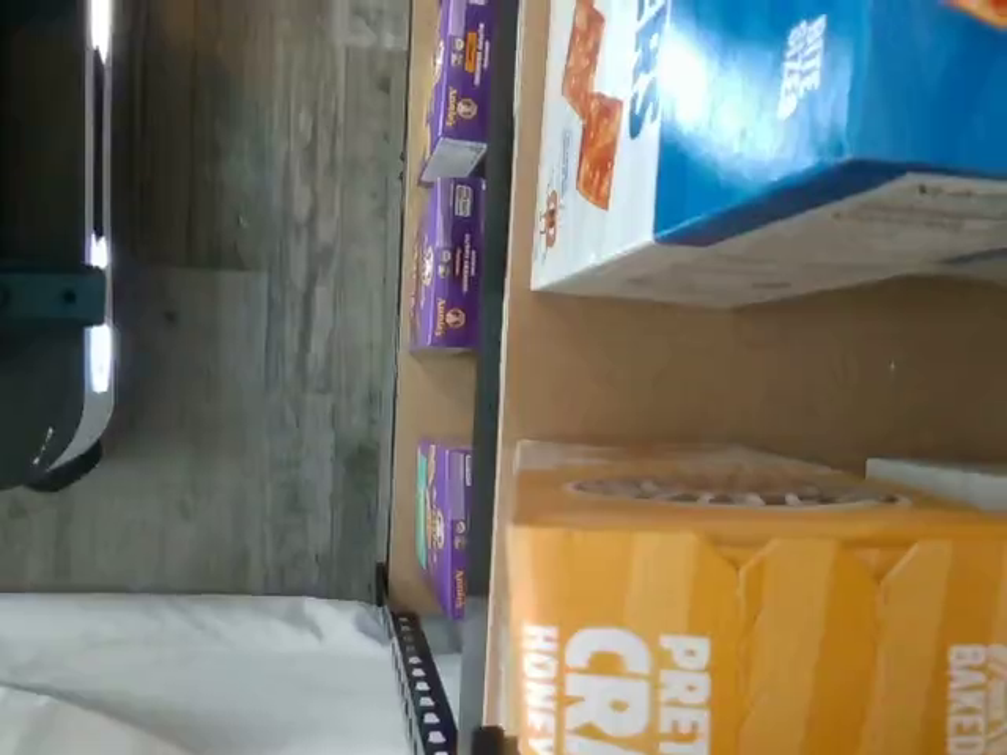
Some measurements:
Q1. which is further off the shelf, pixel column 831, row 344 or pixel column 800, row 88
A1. It's pixel column 800, row 88.

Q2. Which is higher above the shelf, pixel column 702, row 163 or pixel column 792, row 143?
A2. Pixel column 792, row 143 is higher.

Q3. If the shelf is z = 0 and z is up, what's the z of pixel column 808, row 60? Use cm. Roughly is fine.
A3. It's 20cm up.

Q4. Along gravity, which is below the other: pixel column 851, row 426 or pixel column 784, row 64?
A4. Pixel column 851, row 426 is lower.

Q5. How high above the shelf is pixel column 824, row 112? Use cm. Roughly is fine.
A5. It's 20cm up.

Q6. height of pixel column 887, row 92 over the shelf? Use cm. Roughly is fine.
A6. Its height is 21cm.

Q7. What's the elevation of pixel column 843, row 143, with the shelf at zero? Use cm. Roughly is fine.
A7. It's 21cm up.

